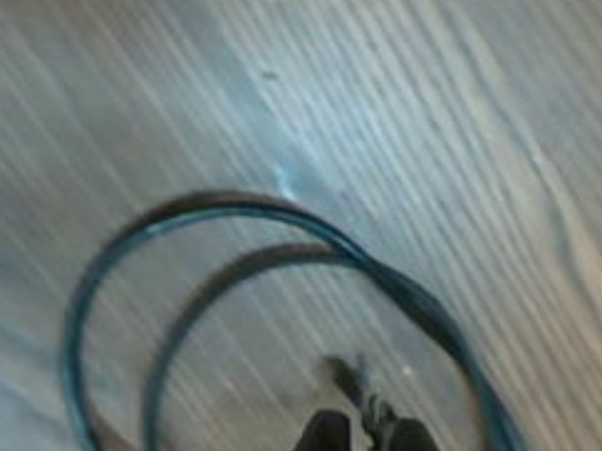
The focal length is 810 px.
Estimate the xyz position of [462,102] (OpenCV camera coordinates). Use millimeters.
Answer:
(56, -42, 272)

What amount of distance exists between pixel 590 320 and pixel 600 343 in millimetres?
10

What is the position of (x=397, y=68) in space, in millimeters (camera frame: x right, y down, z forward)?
(33, -53, 266)

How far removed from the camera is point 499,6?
26.8 centimetres

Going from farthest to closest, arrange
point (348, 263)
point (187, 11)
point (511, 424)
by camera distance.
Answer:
point (511, 424)
point (348, 263)
point (187, 11)

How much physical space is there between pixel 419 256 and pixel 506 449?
8.3 centimetres

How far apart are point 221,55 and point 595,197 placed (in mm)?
144

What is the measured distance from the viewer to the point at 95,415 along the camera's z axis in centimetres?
26.8

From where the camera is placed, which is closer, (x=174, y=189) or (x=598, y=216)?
(x=174, y=189)

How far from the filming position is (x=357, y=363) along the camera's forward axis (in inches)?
11.08

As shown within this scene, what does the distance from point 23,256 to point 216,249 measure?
5.8 centimetres

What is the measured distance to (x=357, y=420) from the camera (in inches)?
11.24

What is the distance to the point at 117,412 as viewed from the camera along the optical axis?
26.9 centimetres

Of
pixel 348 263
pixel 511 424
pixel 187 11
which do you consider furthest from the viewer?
pixel 511 424

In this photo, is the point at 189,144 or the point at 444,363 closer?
the point at 189,144

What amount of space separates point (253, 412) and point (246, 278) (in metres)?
0.046

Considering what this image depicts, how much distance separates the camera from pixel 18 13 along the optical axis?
24.2 centimetres

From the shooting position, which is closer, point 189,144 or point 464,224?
point 189,144

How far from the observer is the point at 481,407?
0.964 ft

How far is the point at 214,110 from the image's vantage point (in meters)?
0.257

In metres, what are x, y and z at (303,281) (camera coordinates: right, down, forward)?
(0.002, 0.018, 0.273)

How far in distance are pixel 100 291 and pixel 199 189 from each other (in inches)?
1.73

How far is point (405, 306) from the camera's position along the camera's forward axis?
281mm
